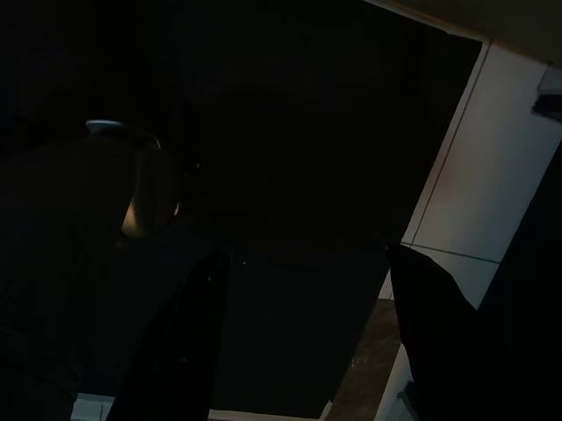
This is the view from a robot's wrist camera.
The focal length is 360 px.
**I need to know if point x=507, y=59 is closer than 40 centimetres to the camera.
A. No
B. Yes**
A

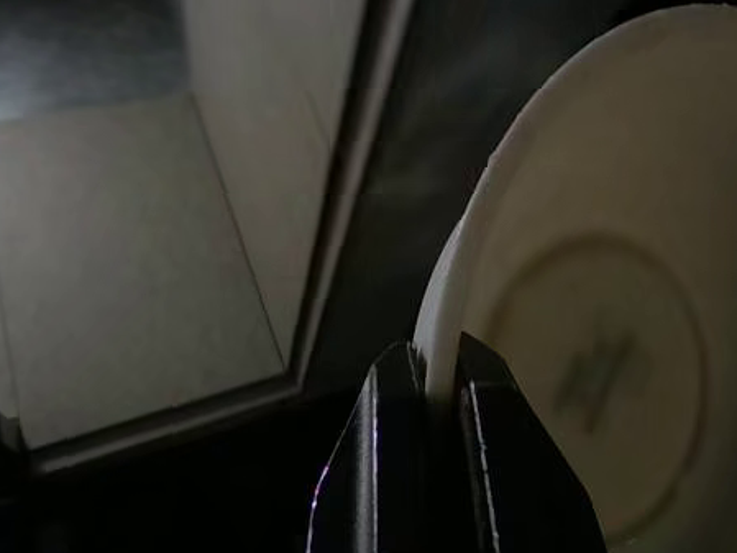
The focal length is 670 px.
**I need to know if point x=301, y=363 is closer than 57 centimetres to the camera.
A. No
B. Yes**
A

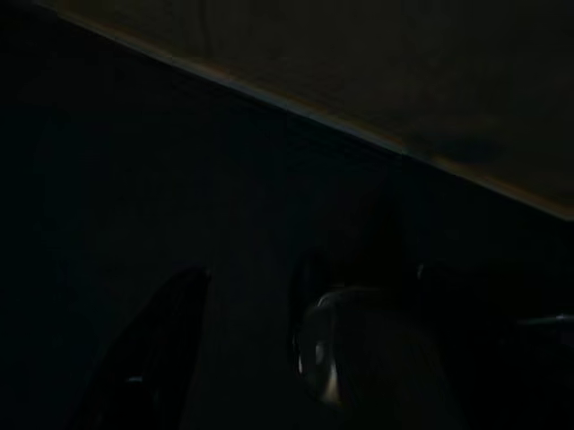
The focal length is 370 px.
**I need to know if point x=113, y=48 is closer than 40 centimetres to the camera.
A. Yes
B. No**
B

